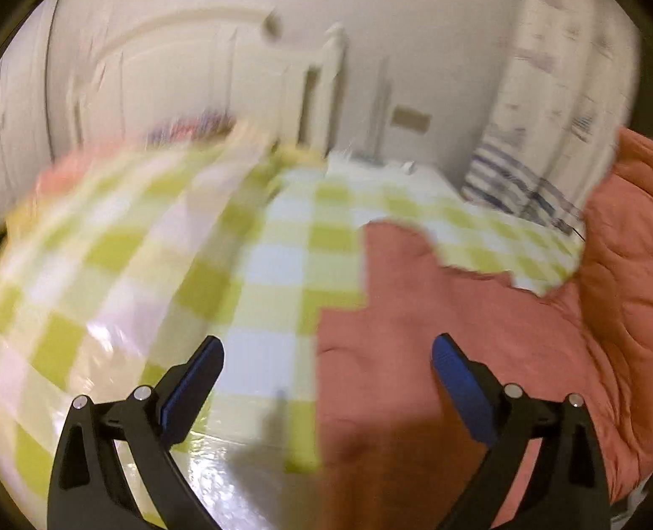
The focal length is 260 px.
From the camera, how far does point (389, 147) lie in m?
1.072

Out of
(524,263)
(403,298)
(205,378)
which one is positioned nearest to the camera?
(205,378)

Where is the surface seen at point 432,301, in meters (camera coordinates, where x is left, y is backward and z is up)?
(-0.098, -0.227, -0.033)

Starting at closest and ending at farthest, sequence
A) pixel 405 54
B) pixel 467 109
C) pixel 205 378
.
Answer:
pixel 205 378
pixel 405 54
pixel 467 109

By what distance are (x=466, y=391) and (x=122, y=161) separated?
18.58 inches

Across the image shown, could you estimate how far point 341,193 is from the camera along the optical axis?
396 millimetres

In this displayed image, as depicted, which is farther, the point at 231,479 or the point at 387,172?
the point at 387,172

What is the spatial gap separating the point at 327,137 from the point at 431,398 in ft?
3.536

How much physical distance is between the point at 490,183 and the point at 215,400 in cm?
103.4

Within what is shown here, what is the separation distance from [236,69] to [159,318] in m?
1.082

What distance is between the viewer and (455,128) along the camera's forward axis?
978 mm

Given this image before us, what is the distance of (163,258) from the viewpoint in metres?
0.204

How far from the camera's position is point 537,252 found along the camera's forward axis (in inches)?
14.58

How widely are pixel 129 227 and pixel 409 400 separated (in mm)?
290

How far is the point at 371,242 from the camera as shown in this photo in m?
0.290

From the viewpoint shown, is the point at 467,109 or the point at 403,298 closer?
the point at 403,298

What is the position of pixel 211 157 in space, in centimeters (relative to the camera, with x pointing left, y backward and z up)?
(17.1, -33.9, 16.0)

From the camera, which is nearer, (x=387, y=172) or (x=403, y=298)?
(x=403, y=298)

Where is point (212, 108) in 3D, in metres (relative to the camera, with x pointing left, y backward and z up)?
(0.464, -0.851, 0.640)

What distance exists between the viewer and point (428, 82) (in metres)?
0.852

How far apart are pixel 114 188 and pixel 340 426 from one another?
35.5 cm

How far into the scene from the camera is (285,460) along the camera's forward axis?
0.130m

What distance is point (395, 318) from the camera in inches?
8.21
